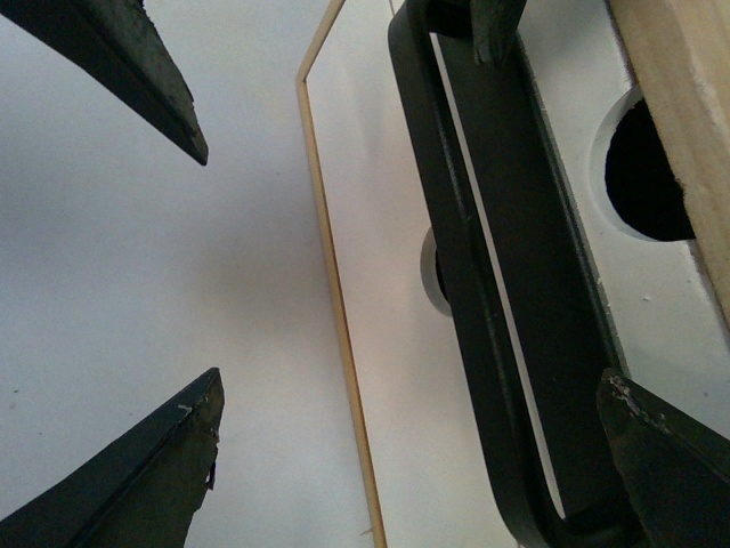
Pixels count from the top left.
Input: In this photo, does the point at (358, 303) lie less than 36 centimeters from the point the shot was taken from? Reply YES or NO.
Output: YES
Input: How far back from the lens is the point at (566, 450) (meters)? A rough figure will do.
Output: 0.11 meters
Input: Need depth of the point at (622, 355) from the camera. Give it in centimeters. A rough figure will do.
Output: 11 centimeters
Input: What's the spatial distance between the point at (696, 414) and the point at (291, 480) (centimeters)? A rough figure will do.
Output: 19 centimeters
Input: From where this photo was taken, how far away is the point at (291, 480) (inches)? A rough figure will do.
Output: 9 inches
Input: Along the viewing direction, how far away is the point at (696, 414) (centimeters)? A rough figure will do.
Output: 10 centimeters
